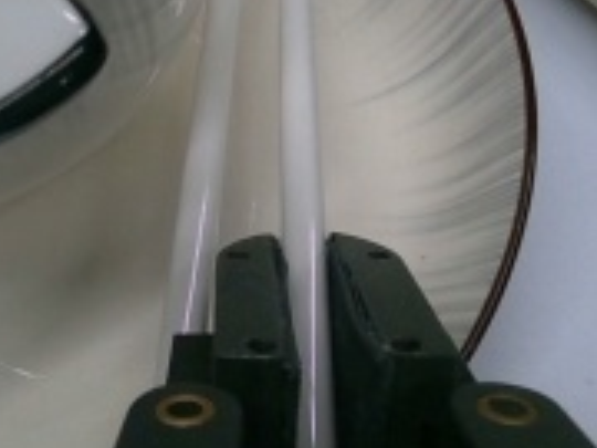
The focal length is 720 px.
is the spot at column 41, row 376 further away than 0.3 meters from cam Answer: no
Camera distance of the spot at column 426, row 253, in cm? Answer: about 12.4 centimeters
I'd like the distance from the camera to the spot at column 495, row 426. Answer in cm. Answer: about 6.7 centimeters
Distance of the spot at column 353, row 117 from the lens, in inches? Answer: about 5.7 inches
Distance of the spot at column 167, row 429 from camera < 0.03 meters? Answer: no
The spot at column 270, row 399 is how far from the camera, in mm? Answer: about 74 millimeters
